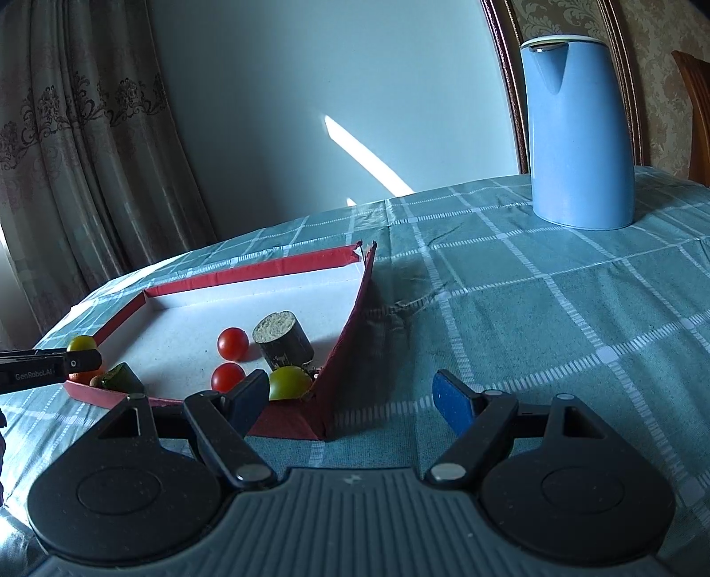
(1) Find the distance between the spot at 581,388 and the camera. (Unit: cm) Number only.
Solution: 14.5
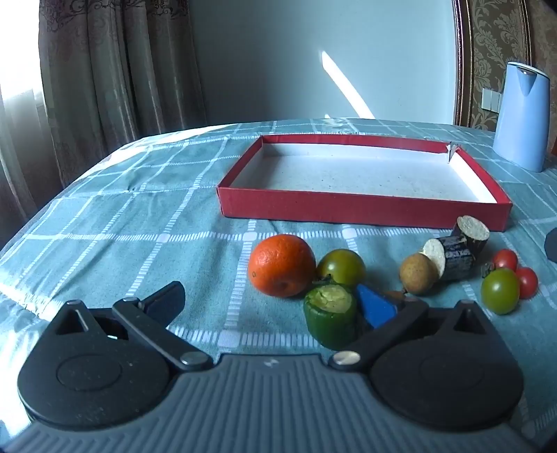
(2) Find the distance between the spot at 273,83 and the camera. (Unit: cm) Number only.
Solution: 108.5
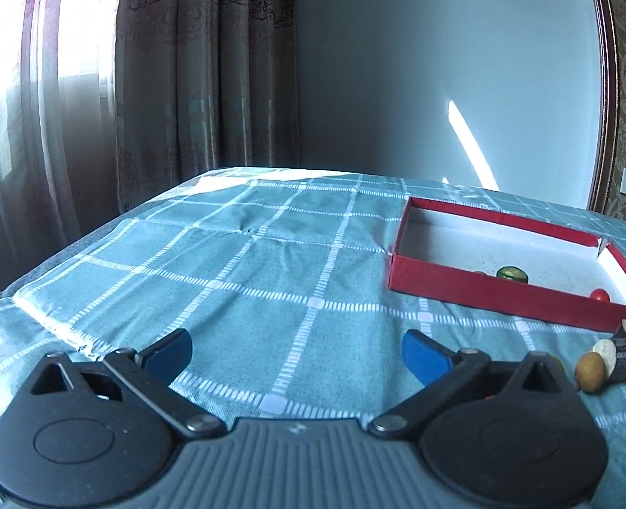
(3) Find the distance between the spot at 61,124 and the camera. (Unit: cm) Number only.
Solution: 53.0
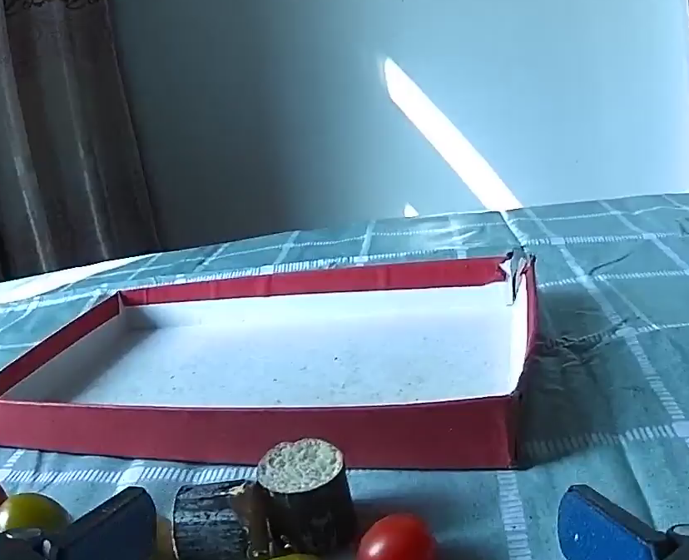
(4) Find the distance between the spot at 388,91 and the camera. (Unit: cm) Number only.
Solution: 117.8
